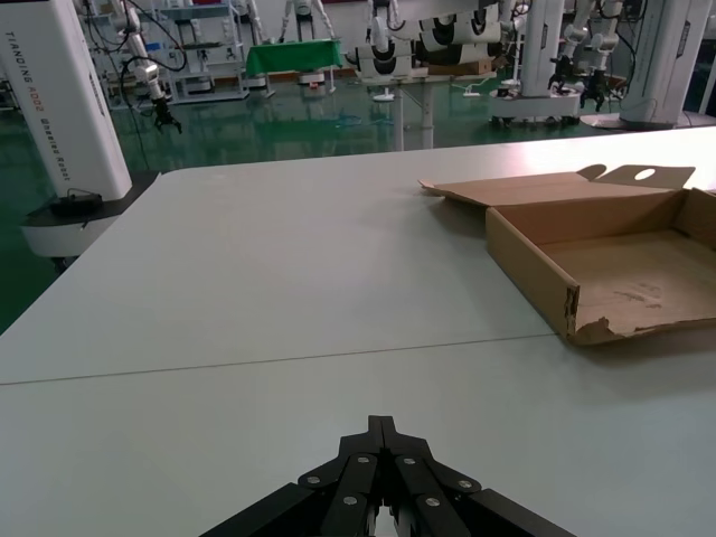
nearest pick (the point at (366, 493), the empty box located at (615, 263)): point at (366, 493)
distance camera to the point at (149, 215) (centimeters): 68
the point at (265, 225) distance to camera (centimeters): 61
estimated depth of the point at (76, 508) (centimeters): 26
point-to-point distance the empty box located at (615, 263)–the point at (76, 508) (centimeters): 51
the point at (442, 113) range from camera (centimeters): 402
